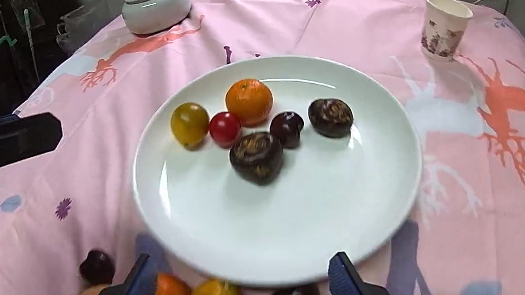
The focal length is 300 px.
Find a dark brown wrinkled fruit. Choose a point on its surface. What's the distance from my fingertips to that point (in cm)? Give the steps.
Where the fingertips would meet: at (247, 263), depth ~ 12.9 cm
Dark brown wrinkled fruit: at (331, 116), depth ~ 26.6 cm
Ahead = object depth - fingertip depth = 26.6 - 12.9 = 13.7 cm
Right of the fingertips ~ 7.9 cm
Down from the fingertips ~ -9.6 cm
Total distance = sqrt(ahead**2 + right**2 + down**2) = sqrt(13.7**2 + 7.9**2 + (-9.6)**2) = 18.5 cm
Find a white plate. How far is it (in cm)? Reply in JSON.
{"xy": [345, 193], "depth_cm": 24.0}
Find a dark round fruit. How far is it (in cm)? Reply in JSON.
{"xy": [97, 268], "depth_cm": 22.1}
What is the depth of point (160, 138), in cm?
29.3
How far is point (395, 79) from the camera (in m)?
0.321
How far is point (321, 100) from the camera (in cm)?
27.7
